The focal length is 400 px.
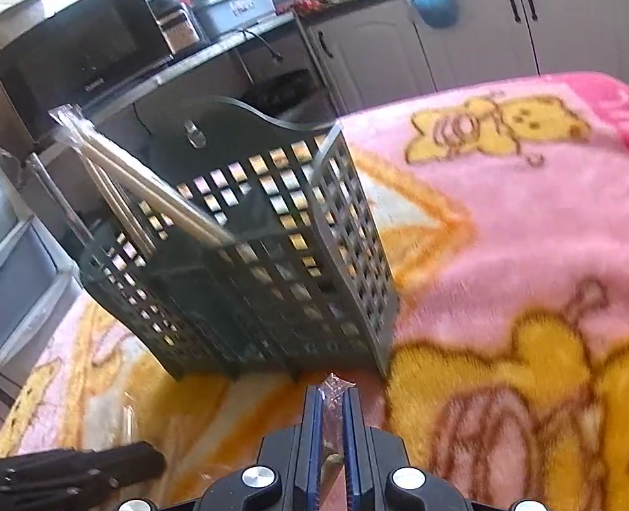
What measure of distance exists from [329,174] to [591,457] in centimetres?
17.5

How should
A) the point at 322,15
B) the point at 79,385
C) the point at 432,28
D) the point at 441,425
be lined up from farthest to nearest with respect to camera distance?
1. the point at 322,15
2. the point at 432,28
3. the point at 79,385
4. the point at 441,425

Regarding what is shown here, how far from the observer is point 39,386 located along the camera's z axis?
0.38m

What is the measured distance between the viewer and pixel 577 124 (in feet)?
1.09

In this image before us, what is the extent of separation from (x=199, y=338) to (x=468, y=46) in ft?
4.61

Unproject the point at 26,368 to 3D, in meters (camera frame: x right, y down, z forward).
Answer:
(-0.645, 0.226, 0.683)

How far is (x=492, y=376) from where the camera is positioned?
182mm

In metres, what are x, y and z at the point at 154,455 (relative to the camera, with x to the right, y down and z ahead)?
(-0.102, 0.122, 0.212)

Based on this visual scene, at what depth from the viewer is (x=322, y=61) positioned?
4.928 feet

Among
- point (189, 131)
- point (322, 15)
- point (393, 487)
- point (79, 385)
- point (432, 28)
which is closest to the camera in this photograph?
point (393, 487)

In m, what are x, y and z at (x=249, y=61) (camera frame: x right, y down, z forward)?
(-0.296, -0.884, 1.636)

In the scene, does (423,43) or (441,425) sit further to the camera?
(423,43)

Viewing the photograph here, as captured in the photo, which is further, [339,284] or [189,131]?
[189,131]

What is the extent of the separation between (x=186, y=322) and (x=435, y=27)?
140.0 centimetres

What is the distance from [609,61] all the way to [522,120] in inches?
43.04

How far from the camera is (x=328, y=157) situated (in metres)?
0.17

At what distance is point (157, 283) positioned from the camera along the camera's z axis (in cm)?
20.9

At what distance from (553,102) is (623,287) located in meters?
0.32

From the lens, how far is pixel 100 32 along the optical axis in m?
0.71

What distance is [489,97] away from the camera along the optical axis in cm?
46.2

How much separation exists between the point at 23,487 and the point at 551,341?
0.964 ft

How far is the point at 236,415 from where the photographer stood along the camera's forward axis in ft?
0.76

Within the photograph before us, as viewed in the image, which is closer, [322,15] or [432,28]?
[432,28]
